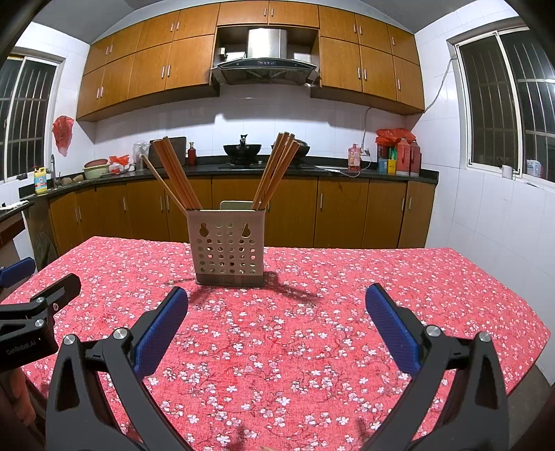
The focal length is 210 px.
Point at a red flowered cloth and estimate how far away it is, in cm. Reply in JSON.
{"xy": [288, 364], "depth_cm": 21.8}
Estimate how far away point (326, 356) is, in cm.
22.7
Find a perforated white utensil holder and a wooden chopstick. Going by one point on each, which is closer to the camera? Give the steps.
Perforated white utensil holder: at (226, 237), depth ≈ 34.6 cm
Wooden chopstick: at (293, 146), depth ≈ 27.5 cm
Compare the depths: 27.5 < 34.6
Closer: wooden chopstick
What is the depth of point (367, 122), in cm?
191.3
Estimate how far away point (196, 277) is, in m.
0.397
